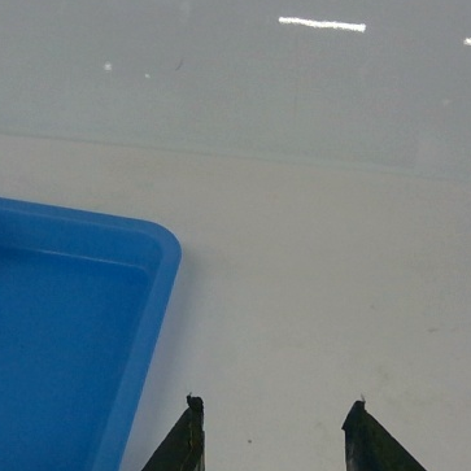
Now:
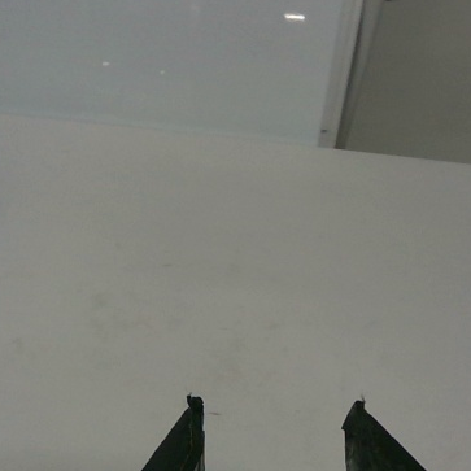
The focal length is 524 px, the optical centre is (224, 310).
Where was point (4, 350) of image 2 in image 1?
[310, 437]
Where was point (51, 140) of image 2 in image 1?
[248, 184]
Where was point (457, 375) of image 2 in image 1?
out of view
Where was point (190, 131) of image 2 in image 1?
[381, 171]
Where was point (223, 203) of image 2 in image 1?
[454, 255]
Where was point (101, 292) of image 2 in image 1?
[380, 364]
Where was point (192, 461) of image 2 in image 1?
on the gripper
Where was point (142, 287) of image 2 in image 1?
[417, 357]
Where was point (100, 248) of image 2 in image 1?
[355, 311]
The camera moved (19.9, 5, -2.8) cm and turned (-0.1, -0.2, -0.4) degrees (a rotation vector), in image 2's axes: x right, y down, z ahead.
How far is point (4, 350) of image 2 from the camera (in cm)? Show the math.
Same point in image 1: (310, 437)
Lens distortion: small
Corrected for the turn = (310, 437) rotated by (0.1, 0.2, 0.4) degrees = (311, 437)
Disparity in x = 311 - 4 = 307 px
Pixels from centre = 311 - 224 = 87 px
Depth = (focal length * move right - pixels from centre * move ahead) / disparity = (524 * 19.9 - 87 * (-2.8)) / 307 = (10427.6 - (-243.6)) / 307 = 10671.2 / 307 = 34.8 cm
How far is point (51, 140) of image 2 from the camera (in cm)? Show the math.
Same point in image 1: (248, 184)
Lens distortion: small
Corrected for the turn = (248, 184) rotated by (0.1, 0.2, 0.4) degrees = (251, 183)
Disparity in x = 251 - 51 = 200 px
Pixels from centre = 251 - 224 = 27 px
Depth = (focal length * move right - pixels from centre * move ahead) / disparity = (524 * 19.9 - 27 * (-2.8)) / 200 = (10427.6 - (-75.6)) / 200 = 10503.2 / 200 = 52.5 cm
